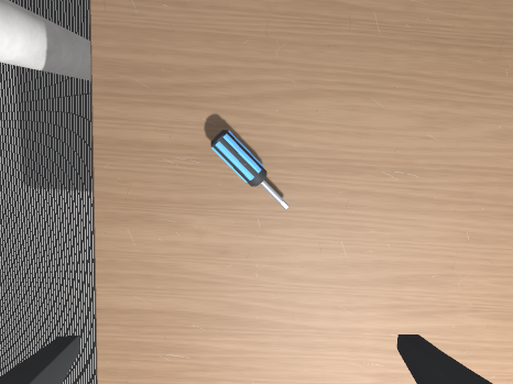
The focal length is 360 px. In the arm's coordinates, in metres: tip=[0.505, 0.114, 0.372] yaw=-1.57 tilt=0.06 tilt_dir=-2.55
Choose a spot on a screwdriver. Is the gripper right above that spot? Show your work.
Screwdriver: at (243, 163)
Going straight down, the gripper lands at: (229, 171)
Gap right in the picture ≈ 0.015 m
Gap up in the picture ≈ 0.013 m
Picture right, in the arm's axes = (cos(yaw), sin(yaw)) = (cos(-1.57), sin(-1.57)) = (0.001, -1.000)
Picture up, in the arm's axes = (-sin(yaw), cos(yaw)) = (1.000, 0.001)
Move = gap right * picture right + gap up * picture up = 0.015 * (0.001, -1.000) + 0.013 * (1.000, 0.001) = (0.013, -0.015) m
Target = tip + move = (0.505, 0.114) + (0.013, -0.015) = (0.518, 0.099) m
Distance to move = sqrt(0.013^2 + (-0.015)^2) = 0.01985 m
Lined up (within 0.02 m)? 0.01985 < 0.02, so yes
